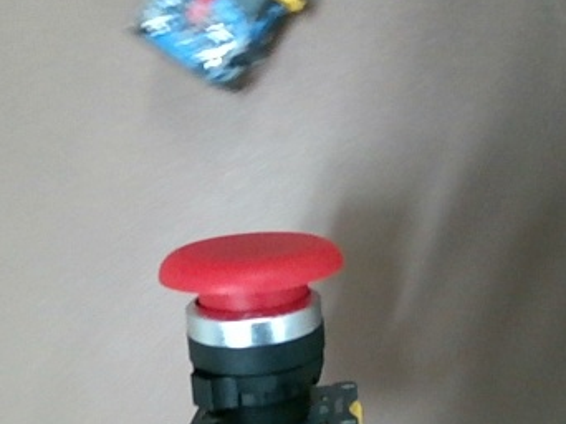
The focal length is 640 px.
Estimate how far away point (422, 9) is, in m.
0.215
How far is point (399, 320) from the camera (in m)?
0.221
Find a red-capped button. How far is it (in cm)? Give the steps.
Pixel: (255, 274)
Endpoints: (161, 280), (338, 268)
Size in pixels = √((338 − 161)² + (280 − 268)²) = 177 px
True size ≈ 3.6 cm
Distance from the camera = focal length × true size ÷ size in pixels = 640 × 3.6 ÷ 177 = 13.0 cm
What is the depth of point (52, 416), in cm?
23.7
